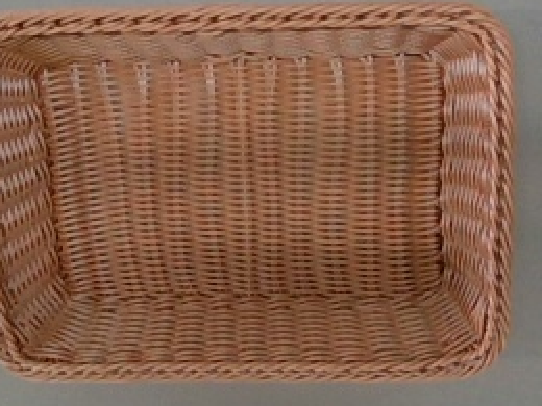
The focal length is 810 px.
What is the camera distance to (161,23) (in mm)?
477

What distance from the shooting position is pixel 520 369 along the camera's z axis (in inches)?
23.22

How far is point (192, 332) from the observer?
1.842 ft

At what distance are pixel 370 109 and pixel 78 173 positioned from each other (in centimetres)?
20.6

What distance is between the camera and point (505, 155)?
0.480m

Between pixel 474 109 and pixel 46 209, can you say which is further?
pixel 46 209

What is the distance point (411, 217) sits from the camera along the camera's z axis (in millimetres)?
556

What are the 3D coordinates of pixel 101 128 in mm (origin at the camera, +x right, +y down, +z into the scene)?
(-116, -52, 554)

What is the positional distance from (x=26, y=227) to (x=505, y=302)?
31.8cm

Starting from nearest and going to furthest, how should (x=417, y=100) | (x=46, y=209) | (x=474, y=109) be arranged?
(x=474, y=109)
(x=417, y=100)
(x=46, y=209)

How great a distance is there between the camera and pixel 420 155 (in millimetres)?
543

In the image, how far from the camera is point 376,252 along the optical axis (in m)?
0.566

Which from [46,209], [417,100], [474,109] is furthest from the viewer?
[46,209]

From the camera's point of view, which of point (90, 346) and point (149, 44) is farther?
point (90, 346)

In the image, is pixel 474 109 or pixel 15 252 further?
pixel 15 252

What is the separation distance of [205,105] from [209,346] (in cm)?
16.2

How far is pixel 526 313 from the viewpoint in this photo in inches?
22.72

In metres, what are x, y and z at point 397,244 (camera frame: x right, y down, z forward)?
(0.088, 0.028, 0.563)

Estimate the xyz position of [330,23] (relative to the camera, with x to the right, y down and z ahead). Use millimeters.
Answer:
(35, -107, 471)

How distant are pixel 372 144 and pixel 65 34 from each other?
211 mm

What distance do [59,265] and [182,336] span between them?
0.342 feet

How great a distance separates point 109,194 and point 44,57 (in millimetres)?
105

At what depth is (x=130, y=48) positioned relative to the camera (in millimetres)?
511
